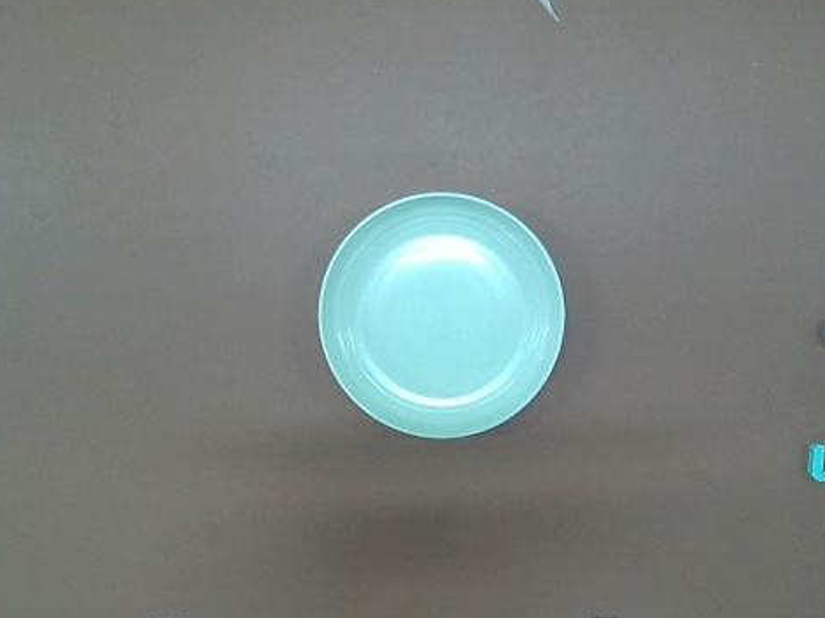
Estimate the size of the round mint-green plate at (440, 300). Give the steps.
Actual size ≈ 19.5 cm
Edges: (319, 315), (563, 315)
Apparent size = 563 − 319 = 244 px
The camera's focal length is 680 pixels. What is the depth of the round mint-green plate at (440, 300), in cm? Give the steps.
Depth = focal length × actual size / apparent size = 680 × 19.5 / 244 = 54.3 cm
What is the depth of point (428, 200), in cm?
53.3
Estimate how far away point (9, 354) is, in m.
0.584
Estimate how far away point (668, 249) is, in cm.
55.5
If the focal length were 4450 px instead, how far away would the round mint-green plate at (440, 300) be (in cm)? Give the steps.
Depth = focal length × actual size / apparent size = 4450 × 19.5 / 244 = 355.6 cm
